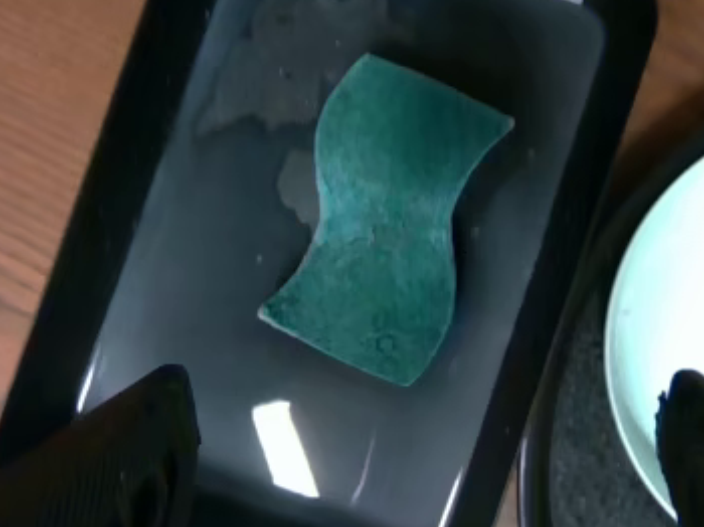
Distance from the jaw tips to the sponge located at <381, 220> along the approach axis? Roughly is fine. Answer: 15 cm
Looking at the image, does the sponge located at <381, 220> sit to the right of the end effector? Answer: Nope
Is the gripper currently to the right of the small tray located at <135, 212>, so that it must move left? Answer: Yep
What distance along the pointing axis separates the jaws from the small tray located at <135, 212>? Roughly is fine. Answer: 17 cm
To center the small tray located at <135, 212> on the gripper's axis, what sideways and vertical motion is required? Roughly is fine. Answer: Left by 12 cm / down by 7 cm
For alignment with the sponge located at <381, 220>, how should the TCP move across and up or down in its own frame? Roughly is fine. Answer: Left by 2 cm / down by 6 cm
